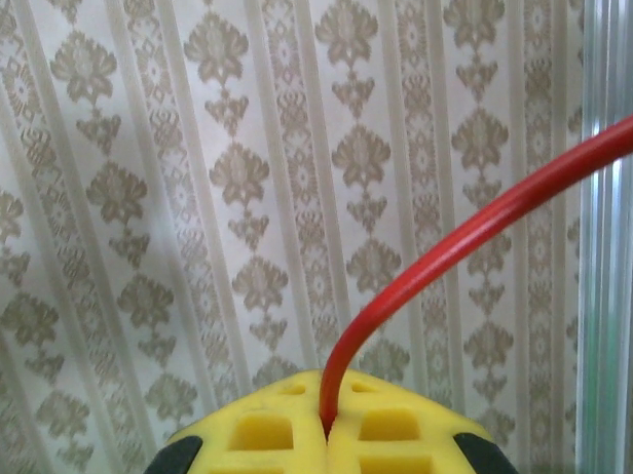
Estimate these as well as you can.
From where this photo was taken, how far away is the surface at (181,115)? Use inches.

17.4 in

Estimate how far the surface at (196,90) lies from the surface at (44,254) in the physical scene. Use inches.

10.3 in

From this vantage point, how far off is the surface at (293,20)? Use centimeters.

42.4 cm

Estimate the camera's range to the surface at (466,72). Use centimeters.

44.6 cm

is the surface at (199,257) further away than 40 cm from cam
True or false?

true

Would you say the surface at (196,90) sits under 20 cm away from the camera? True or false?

false

